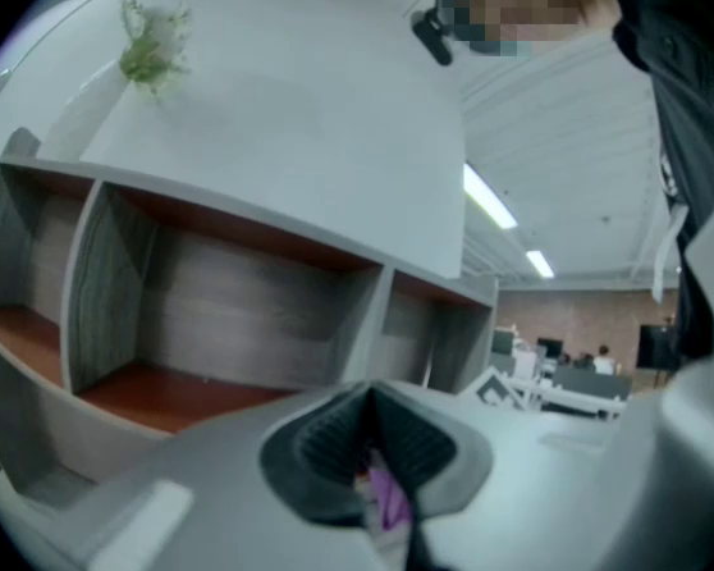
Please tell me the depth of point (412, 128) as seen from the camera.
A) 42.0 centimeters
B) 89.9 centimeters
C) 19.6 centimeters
A)
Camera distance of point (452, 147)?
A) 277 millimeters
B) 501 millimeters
B)
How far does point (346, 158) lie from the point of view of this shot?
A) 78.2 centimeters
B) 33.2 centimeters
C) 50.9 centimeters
B)
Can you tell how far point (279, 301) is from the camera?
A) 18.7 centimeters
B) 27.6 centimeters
B)
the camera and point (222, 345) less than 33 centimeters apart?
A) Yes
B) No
A)
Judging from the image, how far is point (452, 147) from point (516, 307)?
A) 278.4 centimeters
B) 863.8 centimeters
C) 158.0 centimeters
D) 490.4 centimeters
D)
